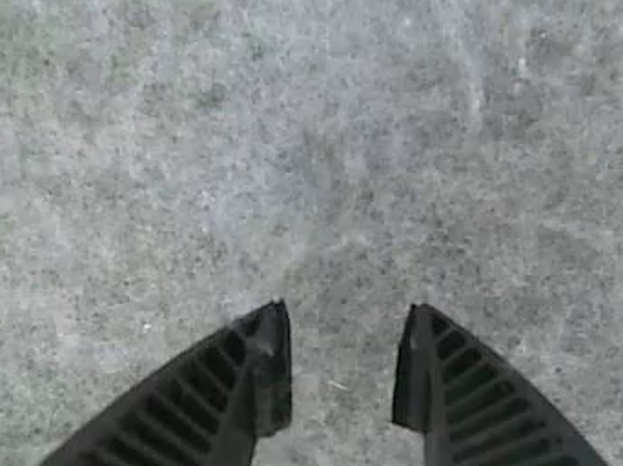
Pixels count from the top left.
Looking at this photo, what's the depth of pixel (374, 151), in centimeters? A rough figure will do. 15 centimetres
Quick one: depth of pixel (265, 186), in centimeters? A rough figure will do. 15 centimetres
camera to pixel (549, 370) distance pls
Use centimeters. A rough figure will do. 15 centimetres
How far does the camera sit from pixel (11, 104), in centimeters? A rough figure will do. 15 centimetres
What distance is pixel (365, 193) from the camera at, in centimeters? A rough figure will do. 15 centimetres
